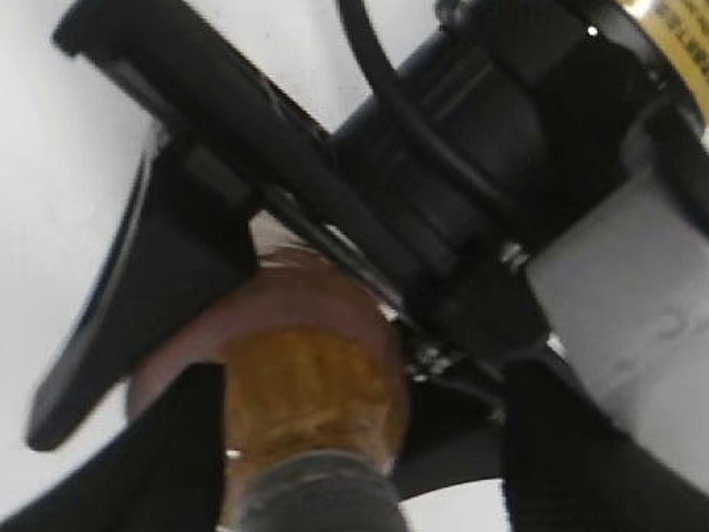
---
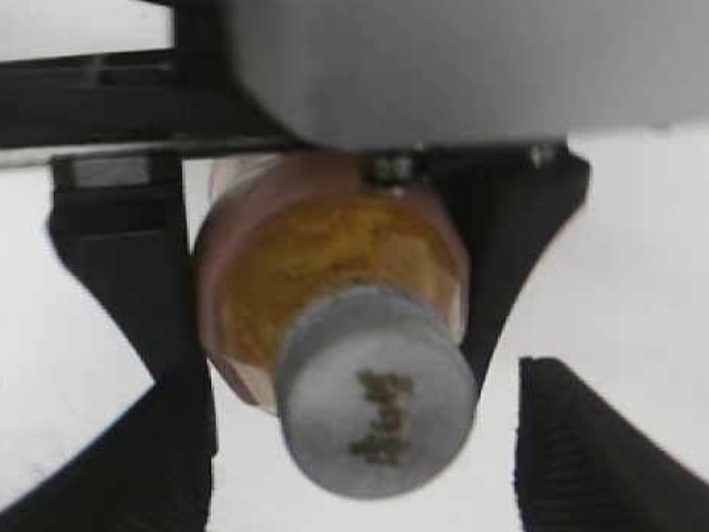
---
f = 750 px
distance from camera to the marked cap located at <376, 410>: 4 inches
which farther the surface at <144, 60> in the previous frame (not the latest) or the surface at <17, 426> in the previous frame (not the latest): The surface at <17, 426> in the previous frame (not the latest)
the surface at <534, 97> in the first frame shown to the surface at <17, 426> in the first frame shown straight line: 11 inches
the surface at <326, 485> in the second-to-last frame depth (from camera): 5 inches
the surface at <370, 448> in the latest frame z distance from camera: 5 inches
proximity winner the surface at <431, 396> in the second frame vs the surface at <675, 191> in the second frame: The surface at <431, 396> in the second frame
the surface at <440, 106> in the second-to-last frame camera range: 5 inches
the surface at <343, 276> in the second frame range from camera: 5 inches
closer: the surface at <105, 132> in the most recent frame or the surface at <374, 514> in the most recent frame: The surface at <105, 132> in the most recent frame
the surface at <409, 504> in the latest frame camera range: 15 inches
